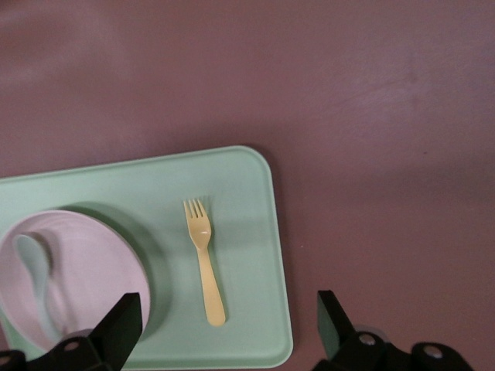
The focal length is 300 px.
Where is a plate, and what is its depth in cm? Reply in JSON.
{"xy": [92, 270], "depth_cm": 36.7}
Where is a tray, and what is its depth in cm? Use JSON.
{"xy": [248, 192], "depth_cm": 32.1}
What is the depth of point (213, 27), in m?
0.293
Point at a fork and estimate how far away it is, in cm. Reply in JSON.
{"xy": [205, 262], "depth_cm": 34.0}
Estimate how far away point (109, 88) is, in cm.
32.0
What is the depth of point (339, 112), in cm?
29.4
